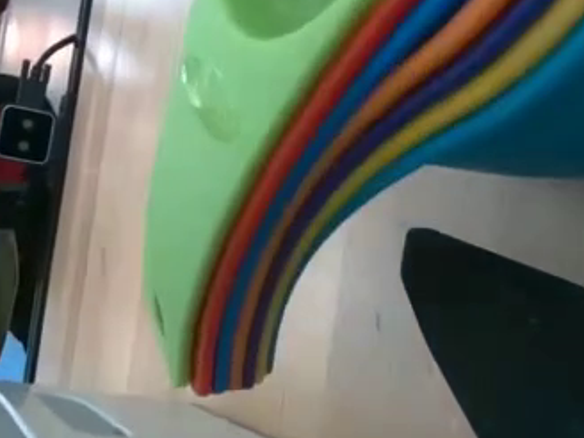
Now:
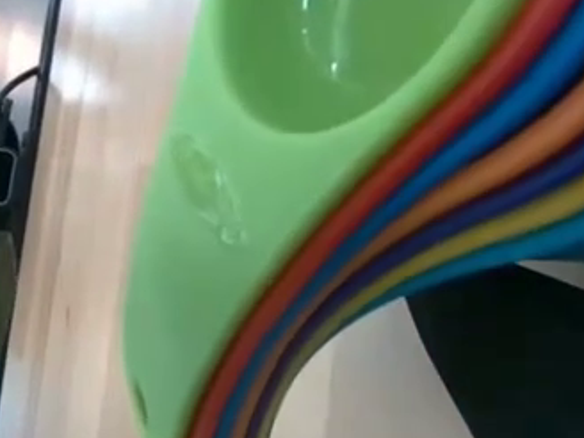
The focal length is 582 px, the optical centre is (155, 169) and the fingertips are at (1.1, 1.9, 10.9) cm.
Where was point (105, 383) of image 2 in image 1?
[135, 326]
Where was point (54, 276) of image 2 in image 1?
[90, 227]
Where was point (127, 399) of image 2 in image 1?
[148, 318]
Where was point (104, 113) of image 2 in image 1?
[133, 85]
